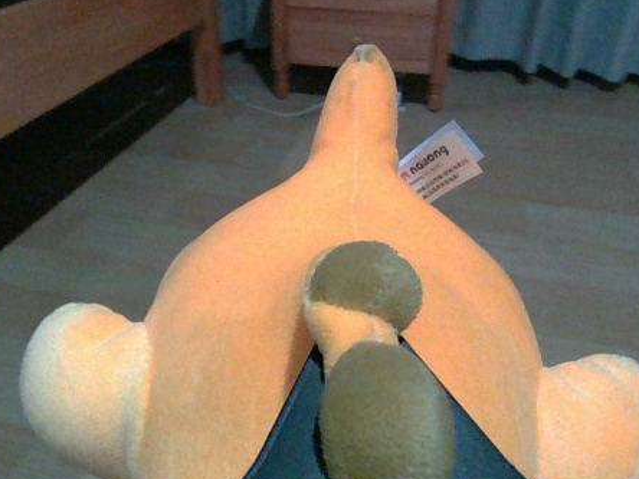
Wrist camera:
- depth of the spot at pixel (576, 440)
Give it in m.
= 0.140
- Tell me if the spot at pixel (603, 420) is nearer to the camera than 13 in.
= Yes
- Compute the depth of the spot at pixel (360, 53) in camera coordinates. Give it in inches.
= 9.6
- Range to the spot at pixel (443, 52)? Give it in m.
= 1.434
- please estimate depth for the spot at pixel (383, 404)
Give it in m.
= 0.067
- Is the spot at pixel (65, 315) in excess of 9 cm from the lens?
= Yes
